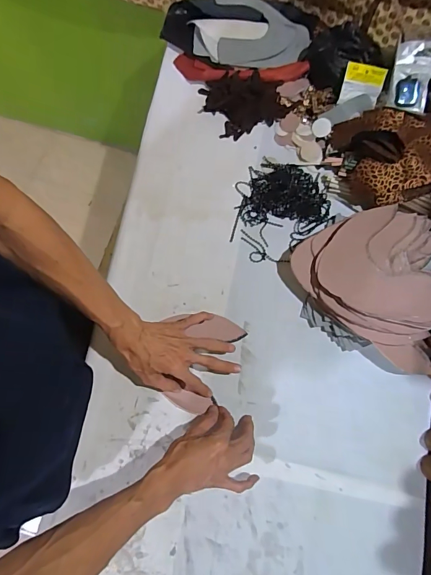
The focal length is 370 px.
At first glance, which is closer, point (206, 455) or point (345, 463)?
point (206, 455)

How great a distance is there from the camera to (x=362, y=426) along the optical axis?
1.987 feet

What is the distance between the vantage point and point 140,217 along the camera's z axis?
0.665 meters

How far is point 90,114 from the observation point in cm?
144.0

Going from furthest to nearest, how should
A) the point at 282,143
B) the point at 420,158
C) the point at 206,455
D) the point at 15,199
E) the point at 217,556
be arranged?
the point at 282,143 → the point at 420,158 → the point at 217,556 → the point at 206,455 → the point at 15,199

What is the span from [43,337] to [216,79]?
23.87 inches

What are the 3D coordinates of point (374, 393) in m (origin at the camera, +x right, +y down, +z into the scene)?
(0.263, 0.176, 0.619)

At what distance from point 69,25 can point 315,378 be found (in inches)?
46.48

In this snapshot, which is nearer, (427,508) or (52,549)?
(52,549)

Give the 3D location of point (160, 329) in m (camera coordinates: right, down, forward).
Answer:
(-0.085, 0.063, 0.553)

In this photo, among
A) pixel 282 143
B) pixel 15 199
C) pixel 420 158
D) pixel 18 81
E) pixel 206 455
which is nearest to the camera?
pixel 15 199

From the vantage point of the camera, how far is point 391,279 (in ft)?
1.934

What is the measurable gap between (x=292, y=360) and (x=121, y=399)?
0.294 m

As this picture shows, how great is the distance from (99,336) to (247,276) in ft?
0.908

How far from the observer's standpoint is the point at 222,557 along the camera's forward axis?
55.8 cm

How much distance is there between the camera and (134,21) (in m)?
0.990

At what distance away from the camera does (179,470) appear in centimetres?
47.7

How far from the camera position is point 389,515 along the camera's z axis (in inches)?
22.78

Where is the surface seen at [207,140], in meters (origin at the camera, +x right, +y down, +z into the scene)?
(-0.017, -0.284, 0.709)

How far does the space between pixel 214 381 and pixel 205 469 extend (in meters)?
0.147

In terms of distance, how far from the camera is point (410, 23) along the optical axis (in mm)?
772

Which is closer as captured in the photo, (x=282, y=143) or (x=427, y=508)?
(x=427, y=508)

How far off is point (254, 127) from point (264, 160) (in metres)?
0.072
